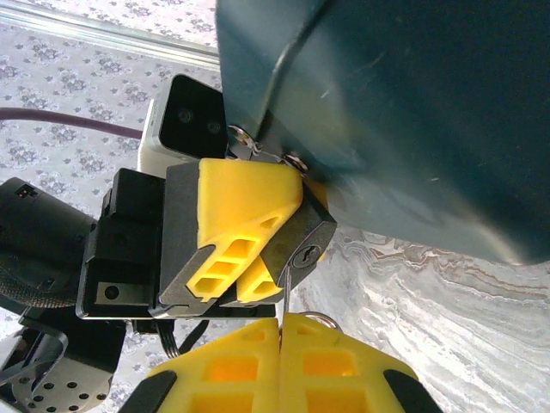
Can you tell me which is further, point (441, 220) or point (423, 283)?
point (423, 283)

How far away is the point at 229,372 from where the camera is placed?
0.073 m

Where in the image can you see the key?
(287,292)

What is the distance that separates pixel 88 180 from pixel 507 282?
2.424ft

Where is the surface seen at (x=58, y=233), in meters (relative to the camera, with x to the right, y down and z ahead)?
(-0.123, 0.015, 0.187)

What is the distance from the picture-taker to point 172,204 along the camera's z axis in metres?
0.117

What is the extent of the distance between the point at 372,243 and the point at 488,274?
0.110 metres

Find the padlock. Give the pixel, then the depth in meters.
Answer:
[302,248], 0.102 meters

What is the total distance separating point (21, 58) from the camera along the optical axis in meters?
0.691

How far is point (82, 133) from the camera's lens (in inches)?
27.66

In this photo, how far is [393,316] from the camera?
9.30 inches

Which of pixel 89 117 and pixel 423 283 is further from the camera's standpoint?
pixel 89 117

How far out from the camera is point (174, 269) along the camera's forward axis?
0.106 metres

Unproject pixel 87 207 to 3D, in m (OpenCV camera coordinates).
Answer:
(-0.389, 0.003, 0.685)

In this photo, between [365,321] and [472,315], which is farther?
[365,321]

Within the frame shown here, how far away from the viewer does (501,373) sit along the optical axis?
0.508ft

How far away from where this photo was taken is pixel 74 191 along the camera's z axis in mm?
682

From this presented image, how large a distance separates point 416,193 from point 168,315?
0.099 m

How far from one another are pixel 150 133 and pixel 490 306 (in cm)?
18.6
